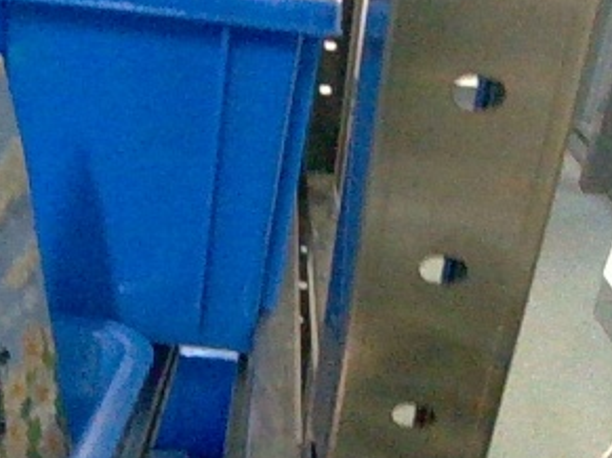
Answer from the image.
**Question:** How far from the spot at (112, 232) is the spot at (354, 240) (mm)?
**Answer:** 180 millimetres

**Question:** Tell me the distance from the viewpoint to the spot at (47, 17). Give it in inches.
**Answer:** 13.7 inches

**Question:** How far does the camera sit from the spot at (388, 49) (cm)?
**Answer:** 20.3 centimetres

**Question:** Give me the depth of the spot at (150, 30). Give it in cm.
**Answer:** 35.2 centimetres

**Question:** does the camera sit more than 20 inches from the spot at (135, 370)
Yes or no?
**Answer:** no

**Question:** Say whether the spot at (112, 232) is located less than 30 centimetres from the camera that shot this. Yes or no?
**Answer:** no

